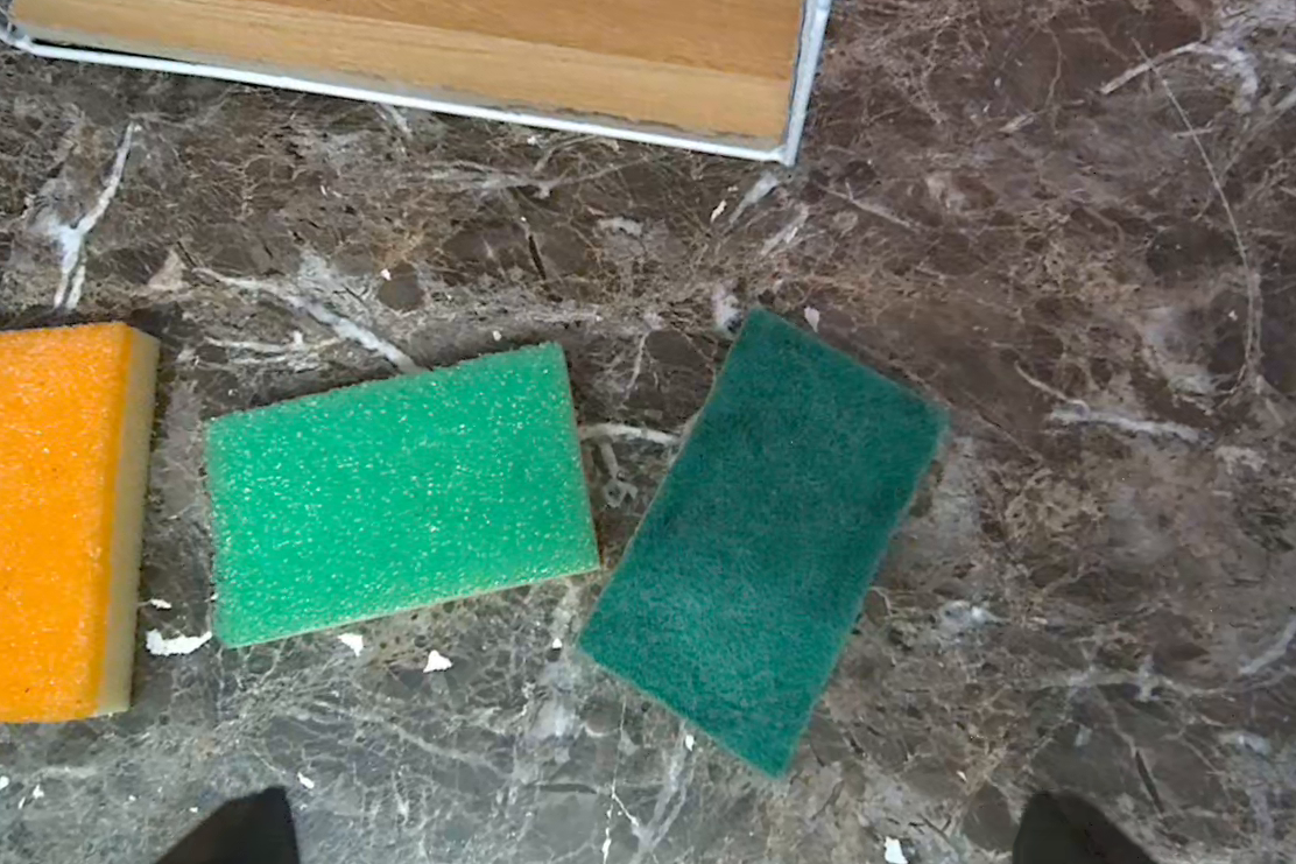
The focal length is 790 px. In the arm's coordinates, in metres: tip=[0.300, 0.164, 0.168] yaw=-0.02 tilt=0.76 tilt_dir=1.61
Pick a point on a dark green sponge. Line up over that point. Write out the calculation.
Dark green sponge: pixel (723, 619)
Where the gripper would land: (670, 719)
Gap right in the image ≈ 0.016 m
Gap up in the image ≈ 0.028 m
Image right, in the arm's axes = (cos(yaw), sin(yaw)) = (cos(-0.02), sin(-0.02)) = (1.000, -0.020)
Image up, in the arm's axes = (-sin(yaw), cos(yaw)) = (0.020, 1.000)
Move = gap right · image right + gap up · image up = 0.016 · (1.000, -0.020) + 0.028 · (0.020, 1.000) = (0.017, 0.028) m
New position = tip + move = (0.300, 0.164) + (0.017, 0.028) = (0.317, 0.192) m
Length of the move = √(0.017² + 0.028²) = 0.033 m
Lined up to begin with (within 0.02 m)? 0.033 ≥ 0.02, so no
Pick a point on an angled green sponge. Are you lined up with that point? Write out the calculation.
Angled green sponge: pixel (396, 493)
Where the gripper would land: (670, 719)
Gap right in the image ≈ -0.084 m
Gap up in the image ≈ 0.063 m
Image right, in the arm's axes = (cos(yaw), sin(yaw)) = (cos(-0.02), sin(-0.02)) = (1.000, -0.020)
Image up, in the arm's axes = (-sin(yaw), cos(yaw)) = (0.020, 1.000)
Move = gap right · image right + gap up · image up = -0.084 · (1.000, -0.020) + 0.063 · (0.020, 1.000) = (-0.083, 0.065) m
New position = tip + move = (0.300, 0.164) + (-0.083, 0.065) = (0.217, 0.229) m
Length of the move = √((-0.083)² + 0.065²) = 0.105 m
Lined up (within 0.02 m)? 0.105 ≥ 0.02, so no
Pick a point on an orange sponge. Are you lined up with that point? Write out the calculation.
Orange sponge: pixel (16, 518)
Where the gripper would land: (670, 719)
Gap right in the image ≈ -0.204 m
Gap up in the image ≈ 0.058 m
Image right, in the arm's axes = (cos(yaw), sin(yaw)) = (cos(-0.02), sin(-0.02)) = (1.000, -0.020)
Image up, in the arm's axes = (-sin(yaw), cos(yaw)) = (0.020, 1.000)
Move = gap right · image right + gap up · image up = -0.204 · (1.000, -0.020) + 0.058 · (0.020, 1.000) = (-0.203, 0.062) m
New position = tip + move = (0.300, 0.164) + (-0.203, 0.062) = (0.097, 0.226) m
Length of the move = √((-0.203)² + 0.062²) = 0.212 m
Lined up (within 0.02 m)? 0.212 ≥ 0.02, so no
